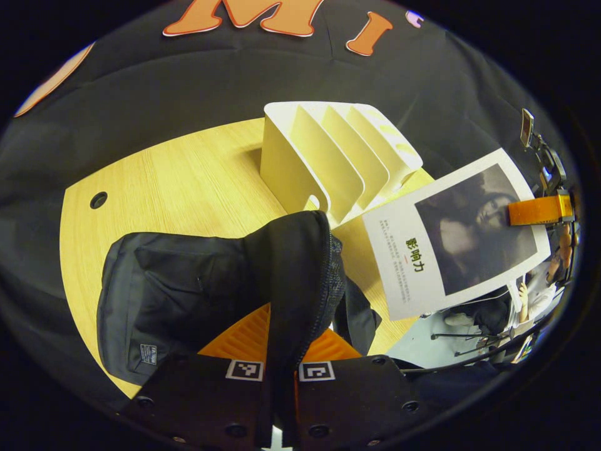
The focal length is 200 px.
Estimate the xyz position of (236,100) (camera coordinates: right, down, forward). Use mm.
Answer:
(-167, -407, 446)

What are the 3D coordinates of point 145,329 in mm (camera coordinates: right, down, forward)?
(-209, 164, 178)

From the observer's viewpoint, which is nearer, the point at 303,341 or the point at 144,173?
the point at 303,341

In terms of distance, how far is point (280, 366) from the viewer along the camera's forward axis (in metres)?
0.070

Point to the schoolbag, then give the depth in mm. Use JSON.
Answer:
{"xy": [205, 288], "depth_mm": 248}

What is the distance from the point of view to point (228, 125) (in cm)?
53.1

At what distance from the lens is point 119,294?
0.179 metres

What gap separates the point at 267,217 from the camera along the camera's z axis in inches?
15.84

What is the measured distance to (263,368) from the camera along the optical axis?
0.062 meters

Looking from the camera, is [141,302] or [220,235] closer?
[141,302]

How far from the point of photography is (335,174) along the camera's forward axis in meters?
0.363

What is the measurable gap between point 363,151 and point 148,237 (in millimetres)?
428

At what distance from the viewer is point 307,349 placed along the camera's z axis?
8.1cm

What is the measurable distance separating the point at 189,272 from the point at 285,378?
0.789 ft

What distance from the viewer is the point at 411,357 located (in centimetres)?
84.6

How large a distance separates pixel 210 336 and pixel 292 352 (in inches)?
8.61

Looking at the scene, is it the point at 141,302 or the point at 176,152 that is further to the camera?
the point at 176,152

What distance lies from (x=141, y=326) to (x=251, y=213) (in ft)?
1.027
